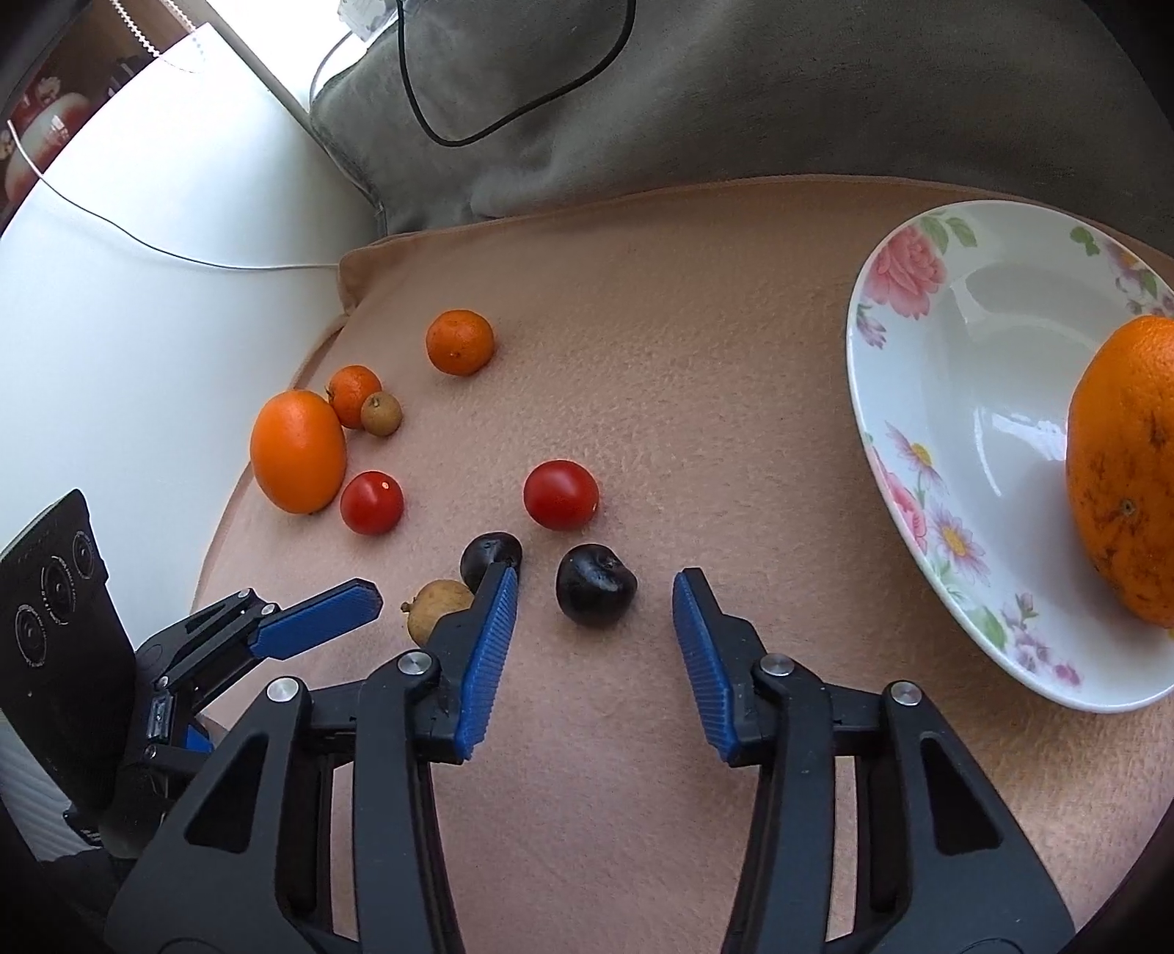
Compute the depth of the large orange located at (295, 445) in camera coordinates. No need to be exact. ~0.22 metres
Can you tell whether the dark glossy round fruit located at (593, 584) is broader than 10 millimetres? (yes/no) yes
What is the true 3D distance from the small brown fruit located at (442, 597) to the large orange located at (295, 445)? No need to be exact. ~0.15 metres
